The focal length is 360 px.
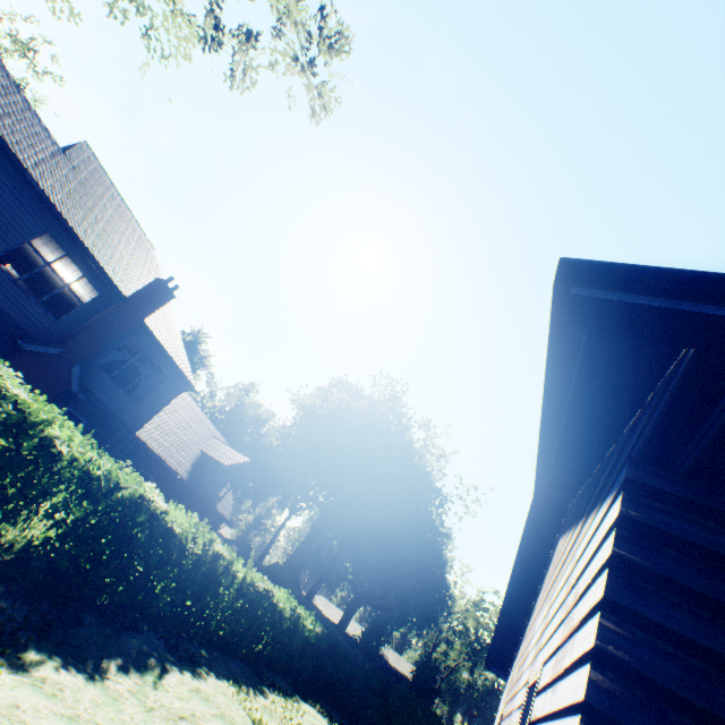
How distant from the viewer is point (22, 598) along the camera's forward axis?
21.3 ft

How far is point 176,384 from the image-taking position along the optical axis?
744 inches

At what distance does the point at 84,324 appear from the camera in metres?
14.8

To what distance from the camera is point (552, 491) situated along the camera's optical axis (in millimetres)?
6105

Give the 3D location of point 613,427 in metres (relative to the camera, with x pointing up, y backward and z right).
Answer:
(-0.52, -2.89, 2.00)

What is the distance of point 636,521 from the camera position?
2.06m

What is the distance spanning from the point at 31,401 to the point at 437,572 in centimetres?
6043

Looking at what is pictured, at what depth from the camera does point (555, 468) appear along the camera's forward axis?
4750 millimetres

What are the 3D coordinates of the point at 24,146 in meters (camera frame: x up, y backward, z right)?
(7.39, -12.42, -11.59)

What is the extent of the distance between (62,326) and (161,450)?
7.89 m

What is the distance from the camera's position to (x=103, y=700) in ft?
18.6

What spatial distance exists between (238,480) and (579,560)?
24881 millimetres

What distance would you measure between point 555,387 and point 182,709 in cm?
927

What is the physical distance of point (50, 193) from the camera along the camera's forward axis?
1291cm

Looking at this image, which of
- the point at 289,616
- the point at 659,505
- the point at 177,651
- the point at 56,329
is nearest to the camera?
the point at 659,505

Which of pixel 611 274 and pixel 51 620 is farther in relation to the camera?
pixel 51 620

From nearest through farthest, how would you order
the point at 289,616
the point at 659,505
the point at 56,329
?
the point at 659,505, the point at 56,329, the point at 289,616

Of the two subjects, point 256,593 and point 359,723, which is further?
point 359,723

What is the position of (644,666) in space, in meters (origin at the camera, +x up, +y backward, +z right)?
(-1.38, -1.64, 1.28)

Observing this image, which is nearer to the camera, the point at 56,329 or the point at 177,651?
the point at 177,651

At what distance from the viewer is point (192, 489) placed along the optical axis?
68.7ft

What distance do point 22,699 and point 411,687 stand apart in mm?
55079

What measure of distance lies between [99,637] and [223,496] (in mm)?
17831
